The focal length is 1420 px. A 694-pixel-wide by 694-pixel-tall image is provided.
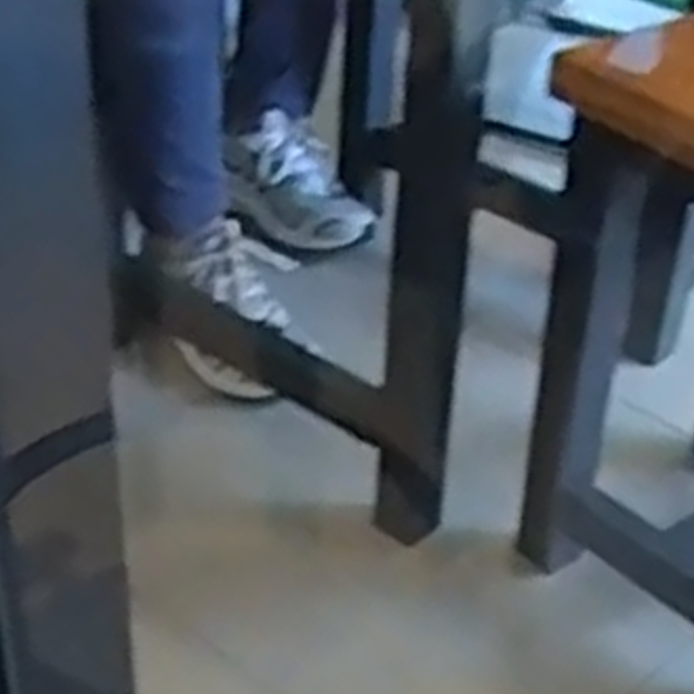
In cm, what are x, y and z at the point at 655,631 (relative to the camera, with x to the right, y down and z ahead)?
(27.9, 25.7, 125.6)

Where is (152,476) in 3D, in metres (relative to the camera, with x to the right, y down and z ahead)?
(-0.185, 0.124, 1.356)

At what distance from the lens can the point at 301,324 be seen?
1.573m

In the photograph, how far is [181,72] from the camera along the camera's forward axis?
1.490 meters

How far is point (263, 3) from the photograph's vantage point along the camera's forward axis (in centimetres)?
176.9

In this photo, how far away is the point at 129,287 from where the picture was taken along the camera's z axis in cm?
147.5

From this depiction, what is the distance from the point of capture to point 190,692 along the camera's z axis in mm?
1157

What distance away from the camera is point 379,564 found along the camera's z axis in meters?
1.330

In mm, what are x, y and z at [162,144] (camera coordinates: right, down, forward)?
(-192, -210, 1531)

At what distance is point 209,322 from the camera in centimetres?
149.3

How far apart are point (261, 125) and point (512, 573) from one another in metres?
0.744

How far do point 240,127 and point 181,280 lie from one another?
34.0 cm

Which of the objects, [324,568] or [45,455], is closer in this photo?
[45,455]

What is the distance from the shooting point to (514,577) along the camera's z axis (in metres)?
1.316

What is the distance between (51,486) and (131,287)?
30.8 cm

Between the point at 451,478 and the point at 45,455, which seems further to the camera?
the point at 451,478

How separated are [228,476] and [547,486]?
306 mm

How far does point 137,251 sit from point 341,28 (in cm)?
41.8

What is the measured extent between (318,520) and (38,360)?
1.392ft

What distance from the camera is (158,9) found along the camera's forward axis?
4.716 feet
